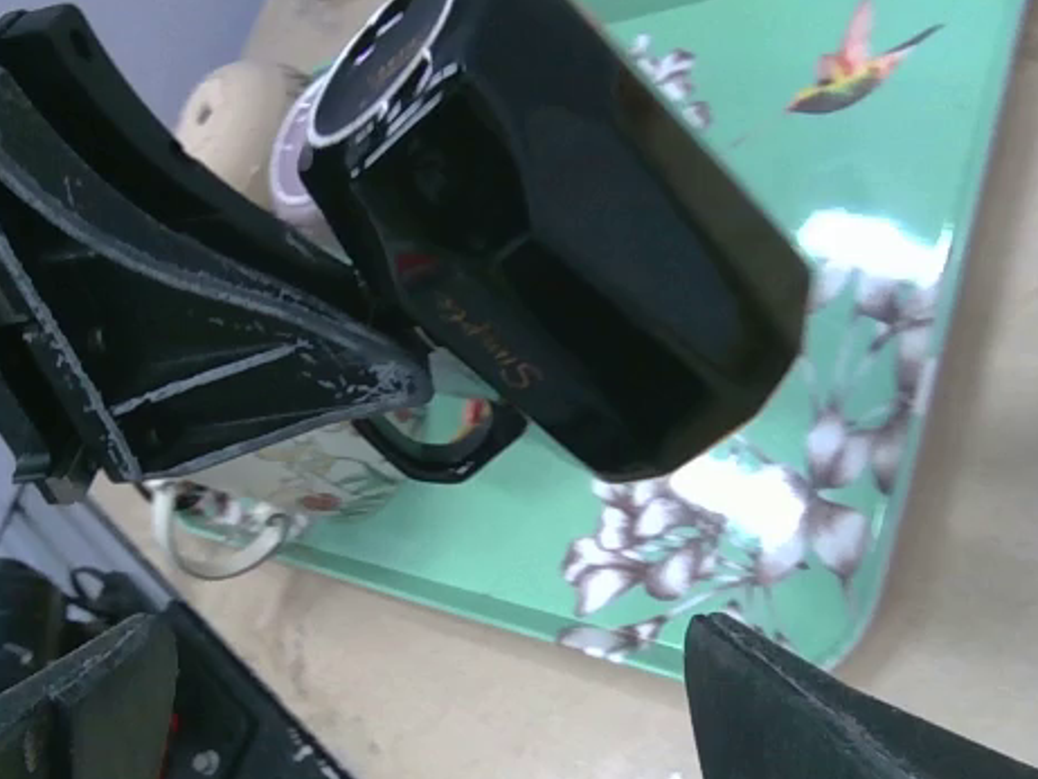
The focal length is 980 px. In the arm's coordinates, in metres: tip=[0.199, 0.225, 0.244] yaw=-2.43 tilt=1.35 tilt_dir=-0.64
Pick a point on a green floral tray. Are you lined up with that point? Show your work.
Green floral tray: at (836, 75)
Going straight down, the gripper lands at: (943, 769)
Gap right in the picture: about 0.011 m (as if seen from straight overhead; perspective puts the point's pixel left of the landing spot)
Gap up in the picture: about 0.267 m
Picture right, in the arm's axes = (cos(yaw), sin(yaw)) = (cos(-2.43), sin(-2.43)) = (-0.757, -0.653)
Picture up, in the arm's axes = (-sin(yaw), cos(yaw)) = (0.653, -0.757)
Move = gap right * picture right + gap up * picture up = 0.011 * (-0.757, -0.653) + 0.267 * (0.653, -0.757) = (0.166, -0.209) m
Goal = tip + move = (0.199, 0.225) + (0.166, -0.209) = (0.365, 0.016) m
Distance to move = sqrt(0.166^2 + (-0.209)^2) = 0.267 m
Lined up (within 0.02 m)? 0.267 >= 0.02, so no
